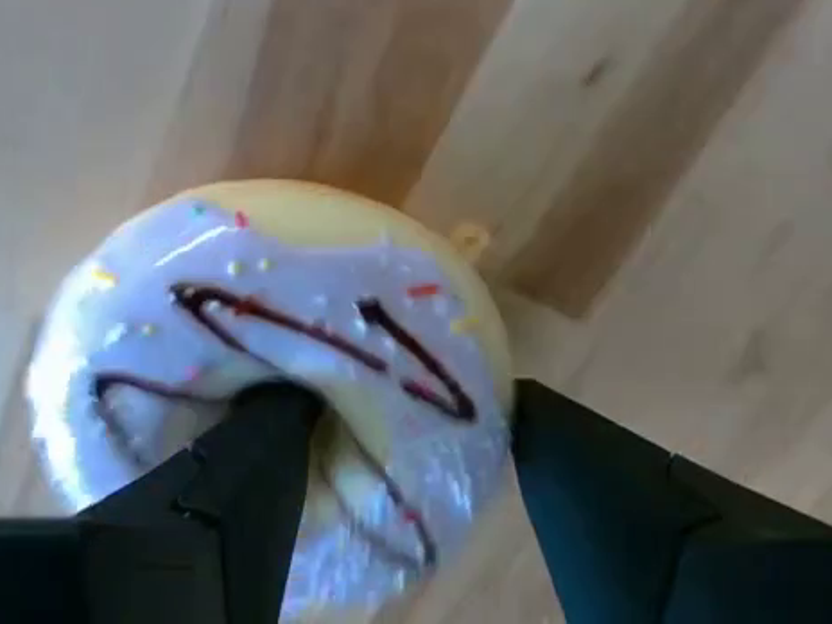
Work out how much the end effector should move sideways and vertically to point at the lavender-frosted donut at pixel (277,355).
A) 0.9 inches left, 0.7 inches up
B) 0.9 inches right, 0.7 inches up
A
